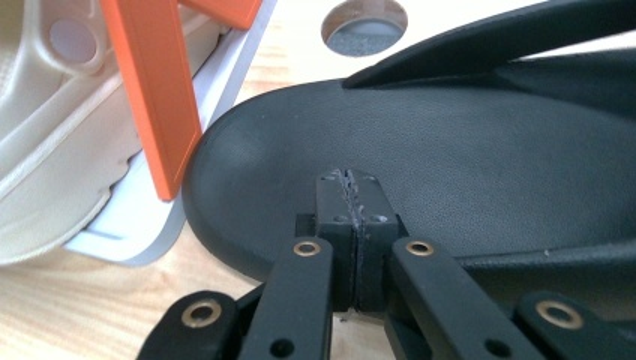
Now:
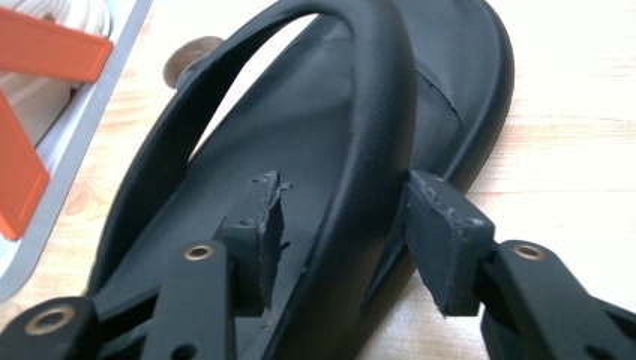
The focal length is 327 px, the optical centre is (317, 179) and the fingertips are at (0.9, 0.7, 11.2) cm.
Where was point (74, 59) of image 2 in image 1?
[234, 0]
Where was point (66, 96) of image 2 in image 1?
[213, 42]
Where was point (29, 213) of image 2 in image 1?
[183, 172]
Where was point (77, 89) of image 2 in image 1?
[224, 36]
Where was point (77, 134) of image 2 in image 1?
[232, 79]
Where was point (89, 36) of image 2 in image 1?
out of view
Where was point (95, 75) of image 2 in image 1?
[249, 22]
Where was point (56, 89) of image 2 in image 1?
[207, 32]
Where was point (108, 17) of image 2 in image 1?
out of view
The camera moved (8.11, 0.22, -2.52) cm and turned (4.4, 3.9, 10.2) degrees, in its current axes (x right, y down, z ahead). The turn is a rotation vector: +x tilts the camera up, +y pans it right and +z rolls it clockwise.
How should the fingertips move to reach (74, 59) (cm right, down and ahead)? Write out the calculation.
Match in image 1: (234, 0)
Lens distortion: small
Without the rotation = (234, 0) rotated by (-4.4, -3.9, -10.2) degrees = (185, 47)
Parallax in x = 185 − 74 = 111 px
Pixels from centre = 185 − 317 = -132 px
Depth = (focal length × move right − pixels from centre × move ahead) / parallax = (327 × 8.11 − (-132) × (-2.52)) / 111 = (2651.97 − 332.64) / 111 = 2319.33 / 111 = 20.9 cm
Right of the camera ≈ -15.7 cm
Down from the camera ≈ -7.8 cm
Offset = (right, down, depth) − fingertips = (-15.7, -7.8, 20.9) − (0.9, 0.7, 11.2) = (-16.6, -8.5, 9.7) cm
Between the fingers? no
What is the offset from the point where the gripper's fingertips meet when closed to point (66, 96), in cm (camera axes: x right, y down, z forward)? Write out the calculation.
Match in image 1: (213, 42)
Lens distortion: small
Without the rotation = (213, 42) rotated by (-4.4, -3.9, -10.2) degrees = (171, 90)
Parallax in x = 171 − 66 = 105 px
Pixels from centre = 171 − 317 = -146 px
Depth = (focal length × move right − pixels from centre × move ahead) / parallax = (327 × 8.11 − (-146) × (-2.52)) / 105 = (2651.97 − 367.92) / 105 = 2284.05 / 105 = 21.8 cm
Right of the camera ≈ -16.9 cm
Down from the camera ≈ -5.6 cm
Offset = (right, down, depth) − fingertips = (-16.9, -5.6, 21.8) − (0.9, 0.7, 11.2) = (-17.8, -6.3, 10.6) cm
Between the fingers? no
